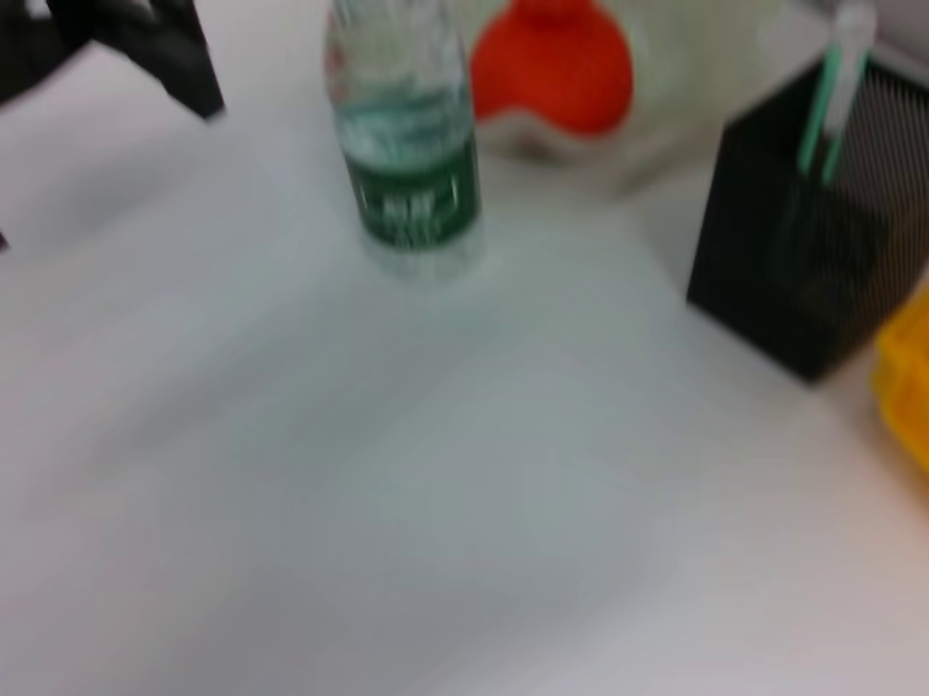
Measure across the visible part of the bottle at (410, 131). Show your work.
Real span ≈ 5.7 cm
Opposite edges: (339, 138), (473, 126)
Span in the image = √((473 - 339)² + (138 - 126)²) = 135 px
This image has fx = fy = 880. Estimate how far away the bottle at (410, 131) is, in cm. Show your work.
Distance from the camera = focal length × real span / span in the image = 880 × 5.7 / 135 = 37.2 cm
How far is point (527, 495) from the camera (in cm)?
36.6
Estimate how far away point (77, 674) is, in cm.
33.9
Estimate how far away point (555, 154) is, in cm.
46.4
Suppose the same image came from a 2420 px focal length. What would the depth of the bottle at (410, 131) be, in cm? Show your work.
Distance from the camera = focal length × real span / span in the image = 2420 × 5.7 / 135 = 102.2 cm
